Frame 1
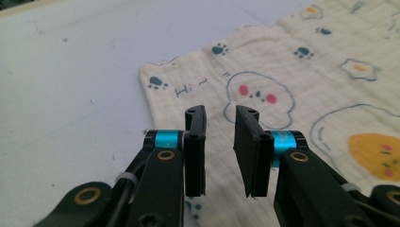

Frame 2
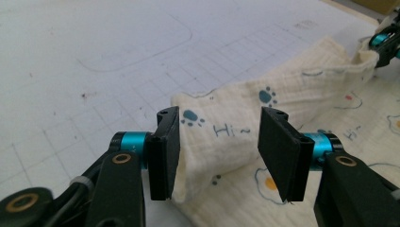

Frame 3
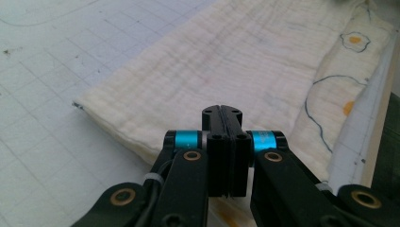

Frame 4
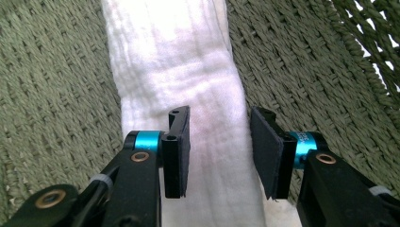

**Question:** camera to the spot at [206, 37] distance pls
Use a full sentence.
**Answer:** The camera sees the spot at [206, 37] at a depth of 11.3 centimetres.

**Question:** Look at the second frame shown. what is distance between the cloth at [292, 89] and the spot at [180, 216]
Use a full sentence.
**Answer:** The distance of the cloth at [292, 89] from the spot at [180, 216] is about 14.2 centimetres.

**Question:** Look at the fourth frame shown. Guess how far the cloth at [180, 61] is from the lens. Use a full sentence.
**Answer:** The estimated depth of the cloth at [180, 61] from the camera is 11.6 centimetres.

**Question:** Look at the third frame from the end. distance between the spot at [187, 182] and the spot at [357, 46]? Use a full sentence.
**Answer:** Going straight from the spot at [187, 182] to the spot at [357, 46] covers 35.7 centimetres.

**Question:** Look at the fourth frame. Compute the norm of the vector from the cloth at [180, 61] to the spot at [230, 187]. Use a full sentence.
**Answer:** Going straight from the cloth at [180, 61] to the spot at [230, 187] covers 7.4 centimetres.

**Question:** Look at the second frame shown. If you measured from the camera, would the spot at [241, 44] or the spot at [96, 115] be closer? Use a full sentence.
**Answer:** Between the spot at [96, 115] and the spot at [241, 44], the nearer to the camera turns out to be the spot at [96, 115].

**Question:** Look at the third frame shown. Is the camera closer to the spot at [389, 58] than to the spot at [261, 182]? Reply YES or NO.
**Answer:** NO

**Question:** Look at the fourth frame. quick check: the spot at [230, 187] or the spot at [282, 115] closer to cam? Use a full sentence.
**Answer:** In the depth comparison of the spot at [230, 187] and the spot at [282, 115], the closer one is the spot at [230, 187].

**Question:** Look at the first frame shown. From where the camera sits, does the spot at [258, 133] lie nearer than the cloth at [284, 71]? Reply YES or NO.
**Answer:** YES

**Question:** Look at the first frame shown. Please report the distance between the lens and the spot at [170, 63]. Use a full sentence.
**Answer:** The spot at [170, 63] appears at a camera distance of 19.0 centimetres.

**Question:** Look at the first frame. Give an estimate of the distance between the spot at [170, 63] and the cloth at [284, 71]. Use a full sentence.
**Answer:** The straight-line distance between the spot at [170, 63] and the cloth at [284, 71] is 10.3 centimetres.

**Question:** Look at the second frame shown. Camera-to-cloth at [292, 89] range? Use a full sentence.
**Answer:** Along the camera's viewing axis, the cloth at [292, 89] is 18.7 centimetres out.

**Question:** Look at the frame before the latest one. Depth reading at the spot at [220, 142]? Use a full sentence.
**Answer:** Along the camera's viewing axis, the spot at [220, 142] is 7.9 centimetres out.

